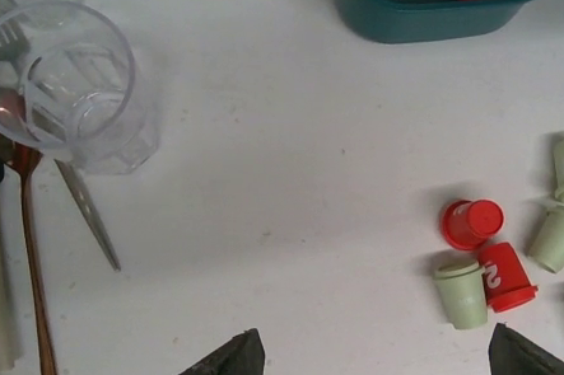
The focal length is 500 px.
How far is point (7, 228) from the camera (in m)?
0.341
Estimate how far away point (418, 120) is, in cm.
37.7
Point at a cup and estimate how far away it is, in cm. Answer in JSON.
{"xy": [66, 95], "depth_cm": 33.5}
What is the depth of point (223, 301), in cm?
34.9
